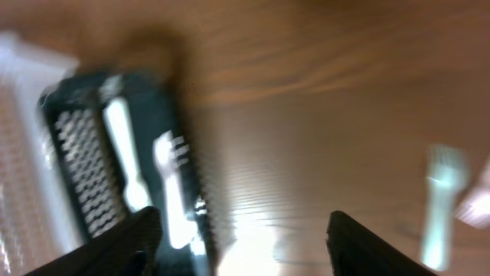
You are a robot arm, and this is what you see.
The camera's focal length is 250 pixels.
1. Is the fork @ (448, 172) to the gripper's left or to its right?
Right
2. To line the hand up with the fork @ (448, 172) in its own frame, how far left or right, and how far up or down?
Right by 0.252 m, then down by 0.094 m
